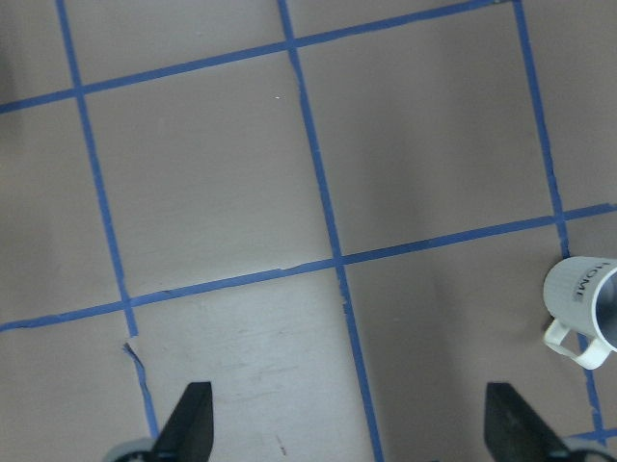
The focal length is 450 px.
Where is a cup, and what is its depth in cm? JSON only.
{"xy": [579, 284], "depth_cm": 41.1}
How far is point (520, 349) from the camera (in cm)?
48.3
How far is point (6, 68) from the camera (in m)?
0.493
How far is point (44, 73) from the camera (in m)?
0.492
